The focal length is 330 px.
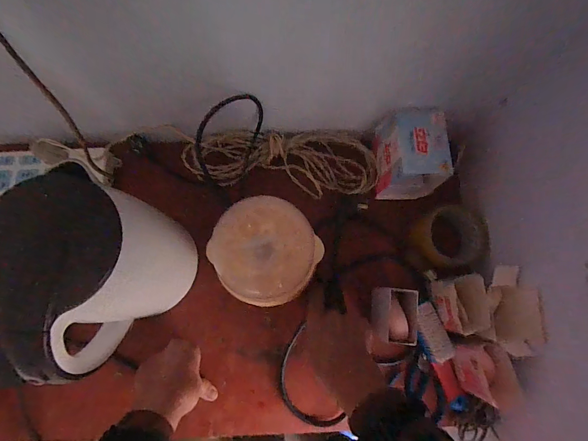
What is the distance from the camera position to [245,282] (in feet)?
1.37

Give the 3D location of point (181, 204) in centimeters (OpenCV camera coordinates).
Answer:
(-20.7, -3.0, 59.9)

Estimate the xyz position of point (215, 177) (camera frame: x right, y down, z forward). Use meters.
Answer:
(-0.125, -0.068, 0.520)

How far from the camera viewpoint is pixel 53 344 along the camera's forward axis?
0.949ft

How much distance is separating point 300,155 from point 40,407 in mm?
531

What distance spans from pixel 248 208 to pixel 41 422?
0.43 m

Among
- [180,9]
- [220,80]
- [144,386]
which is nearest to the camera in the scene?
[144,386]

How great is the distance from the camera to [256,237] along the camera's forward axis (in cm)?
41.8

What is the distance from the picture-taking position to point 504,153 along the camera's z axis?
423mm

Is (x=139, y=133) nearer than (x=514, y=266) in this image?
No

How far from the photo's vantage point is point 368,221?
19.72 inches

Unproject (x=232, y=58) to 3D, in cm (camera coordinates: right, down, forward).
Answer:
(-9.6, -25.3, 50.6)

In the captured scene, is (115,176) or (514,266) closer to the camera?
(514,266)

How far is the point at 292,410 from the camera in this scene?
46.6 centimetres

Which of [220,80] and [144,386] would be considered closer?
[144,386]

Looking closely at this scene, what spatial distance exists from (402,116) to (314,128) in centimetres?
15.4

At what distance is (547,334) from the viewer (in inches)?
14.92

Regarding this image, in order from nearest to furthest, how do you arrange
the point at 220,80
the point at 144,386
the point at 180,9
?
the point at 144,386 → the point at 180,9 → the point at 220,80

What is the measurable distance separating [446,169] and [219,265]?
324 mm

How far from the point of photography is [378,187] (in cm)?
49.6

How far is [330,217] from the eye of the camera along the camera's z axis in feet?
1.67

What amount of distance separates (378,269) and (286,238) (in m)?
0.16

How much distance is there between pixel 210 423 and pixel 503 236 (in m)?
0.48
